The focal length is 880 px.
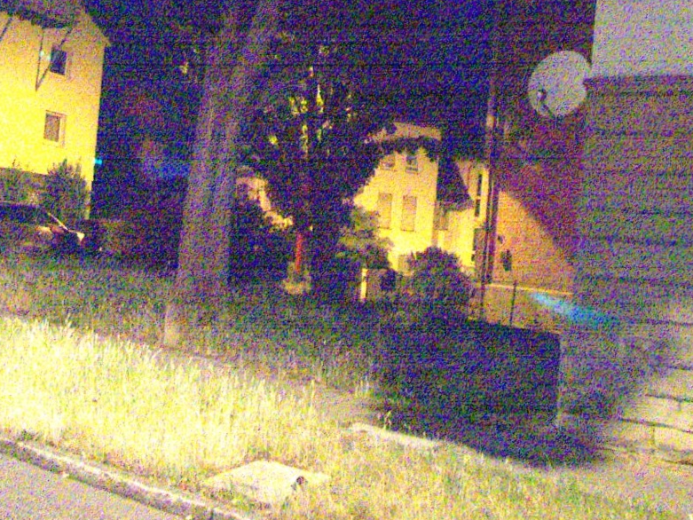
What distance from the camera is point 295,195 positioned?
2193 centimetres

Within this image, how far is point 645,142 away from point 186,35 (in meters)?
17.7

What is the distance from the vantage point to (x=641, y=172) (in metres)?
7.37

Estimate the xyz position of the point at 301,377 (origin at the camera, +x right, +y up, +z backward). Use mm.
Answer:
(-471, -1143, -8869)

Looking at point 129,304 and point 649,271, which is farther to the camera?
point 129,304

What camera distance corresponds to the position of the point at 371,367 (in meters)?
9.63

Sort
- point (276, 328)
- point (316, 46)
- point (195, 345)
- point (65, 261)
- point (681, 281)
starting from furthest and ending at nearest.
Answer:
point (65, 261) > point (316, 46) > point (276, 328) > point (195, 345) > point (681, 281)

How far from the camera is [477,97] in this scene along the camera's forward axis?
1994 inches

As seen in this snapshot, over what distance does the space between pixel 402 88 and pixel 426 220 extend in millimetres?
21066

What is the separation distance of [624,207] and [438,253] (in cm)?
3348

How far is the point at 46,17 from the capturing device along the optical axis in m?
32.1

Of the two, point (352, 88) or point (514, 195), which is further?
point (514, 195)

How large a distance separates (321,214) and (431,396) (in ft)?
45.5

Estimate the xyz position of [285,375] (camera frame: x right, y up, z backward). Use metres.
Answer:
(-0.63, -1.12, -8.88)

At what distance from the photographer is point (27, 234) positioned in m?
22.0

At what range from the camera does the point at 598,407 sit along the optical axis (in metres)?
7.33

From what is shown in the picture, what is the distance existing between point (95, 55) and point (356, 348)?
29.8 metres

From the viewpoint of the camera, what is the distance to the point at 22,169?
3004cm

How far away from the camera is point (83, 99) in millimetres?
36488

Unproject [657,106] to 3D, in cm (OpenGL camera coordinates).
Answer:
(249, 120, -730)

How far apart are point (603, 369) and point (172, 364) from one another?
13.2 feet

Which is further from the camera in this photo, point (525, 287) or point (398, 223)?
point (398, 223)

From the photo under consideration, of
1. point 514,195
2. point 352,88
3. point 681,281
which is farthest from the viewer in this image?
point 514,195
